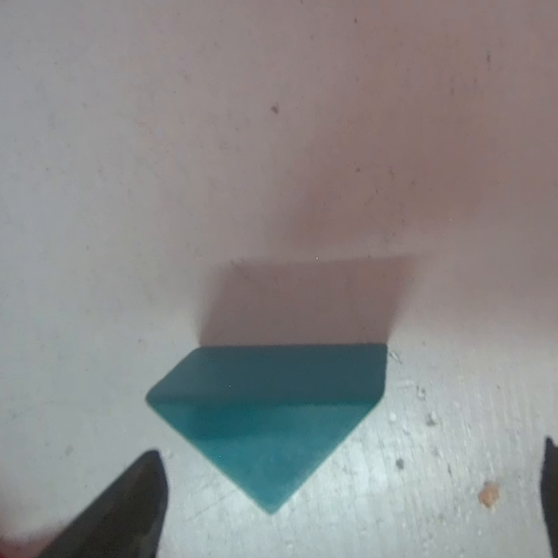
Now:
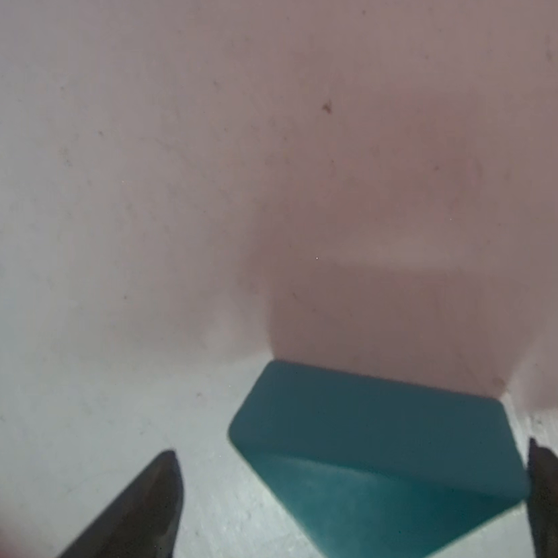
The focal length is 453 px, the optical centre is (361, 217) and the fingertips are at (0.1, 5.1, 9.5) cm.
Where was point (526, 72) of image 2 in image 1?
[434, 102]
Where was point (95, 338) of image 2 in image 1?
[56, 281]
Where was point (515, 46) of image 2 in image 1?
[427, 81]
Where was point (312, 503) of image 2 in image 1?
[221, 441]
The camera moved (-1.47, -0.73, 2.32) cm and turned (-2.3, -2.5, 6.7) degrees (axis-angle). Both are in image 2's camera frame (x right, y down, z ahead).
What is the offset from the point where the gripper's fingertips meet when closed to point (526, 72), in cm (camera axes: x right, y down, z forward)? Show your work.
In image 1: (434, 102)
Lens distortion: small
Corrected for the turn = (434, 102) rotated by (2.3, 2.5, -6.7) degrees = (440, 72)
Parallax in x = 440 - 526 = -86 px
Pixels from centre = 440 - 361 = 79 px
Depth = (focal length × move right - pixels from centre × move ahead) / parallax = (453 × (-1.47) - 79 × 2.32) / (-86) = (-665.91 - 183.28) / (-86) = -849.19 / (-86) = 9.9 cm
Right of the camera ≈ 3.6 cm
Down from the camera ≈ -3.0 cm
From the fingertips = (right, down, depth) - fingertips = (3.6, -3.0, 9.9) - (0.1, 5.1, 9.5) = (3.5, -8.1, 0.4) cm
Between the fingers? no
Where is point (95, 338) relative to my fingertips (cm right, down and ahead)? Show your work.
In image 1: (56, 281)
Lens distortion: small
Corrected for the turn = (56, 281) rotated by (2.3, 2.5, -6.7) degrees = (94, 294)
Parallax in y = 294 - 338 = -44 px
Pixels from centre = 294 - 217 = 77 px
Depth = (focal length × move down - pixels from centre × move ahead) / parallax = (453 × (-0.73) - 77 × 2.32) / (-44) = (-330.69 - 178.64) / (-44) = -509.33 / (-44) = 11.6 cm
Right of the camera ≈ -6.8 cm
Down from the camera ≈ 2.9 cm
From the fingertips = (right, down, depth) - fingertips = (-6.8, 2.9, 11.6) - (0.1, 5.1, 9.5) = (-6.9, -2.2, 2.1) cm
Between the fingers? no
